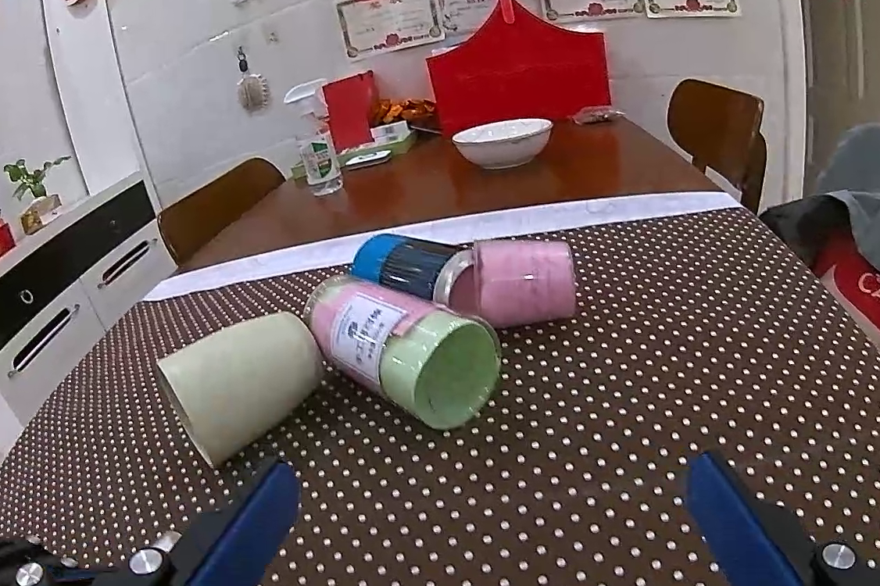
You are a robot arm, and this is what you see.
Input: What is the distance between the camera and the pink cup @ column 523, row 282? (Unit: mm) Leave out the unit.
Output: 326
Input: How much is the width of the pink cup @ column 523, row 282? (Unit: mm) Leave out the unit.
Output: 83
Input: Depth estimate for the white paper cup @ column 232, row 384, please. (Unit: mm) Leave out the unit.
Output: 261
